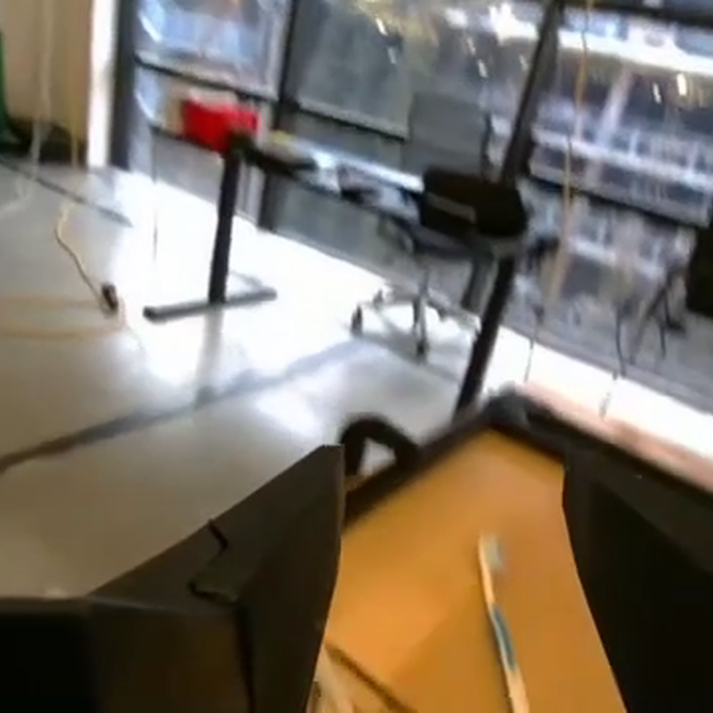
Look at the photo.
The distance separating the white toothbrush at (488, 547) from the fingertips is 410 mm.
